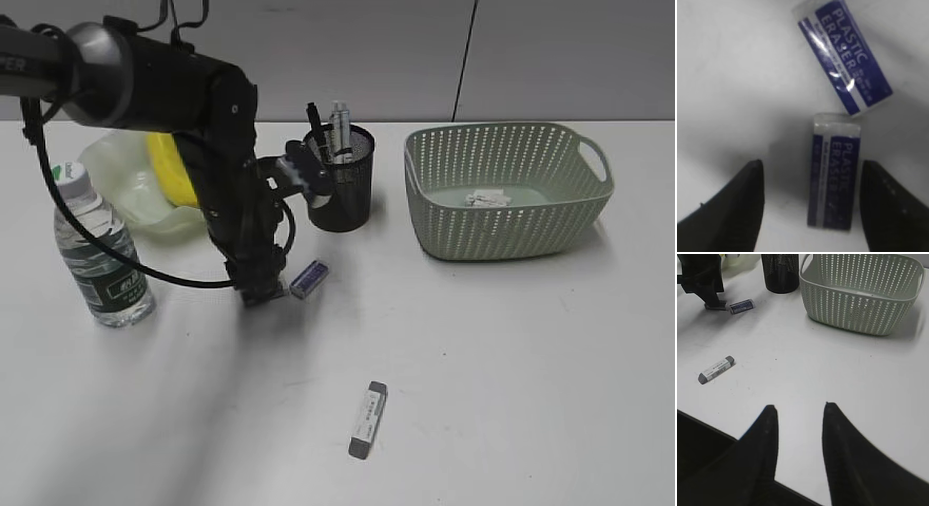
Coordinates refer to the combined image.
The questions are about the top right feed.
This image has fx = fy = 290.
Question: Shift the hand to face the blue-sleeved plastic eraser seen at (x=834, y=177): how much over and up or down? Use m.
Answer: right by 0.010 and up by 0.002

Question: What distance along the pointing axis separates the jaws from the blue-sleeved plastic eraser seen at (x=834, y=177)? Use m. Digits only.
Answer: 0.005

